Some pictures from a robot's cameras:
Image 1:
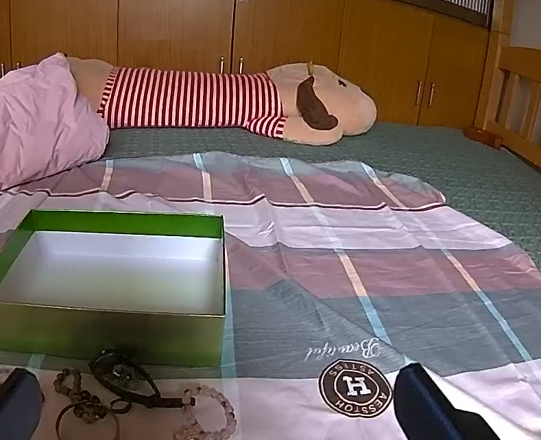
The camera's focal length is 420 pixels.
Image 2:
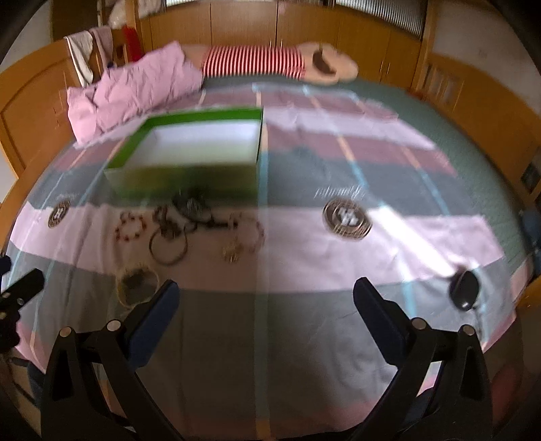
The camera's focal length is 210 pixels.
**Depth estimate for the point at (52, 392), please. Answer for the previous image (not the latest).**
14.0 in.

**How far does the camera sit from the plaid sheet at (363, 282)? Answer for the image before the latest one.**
23.4 in.

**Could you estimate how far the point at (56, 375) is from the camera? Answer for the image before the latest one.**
14.7 in.

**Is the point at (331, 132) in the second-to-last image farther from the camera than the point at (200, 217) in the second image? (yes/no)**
Yes.

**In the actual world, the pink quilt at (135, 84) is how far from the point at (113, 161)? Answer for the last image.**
18.2 in.

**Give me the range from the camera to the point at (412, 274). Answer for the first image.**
24.6 in.

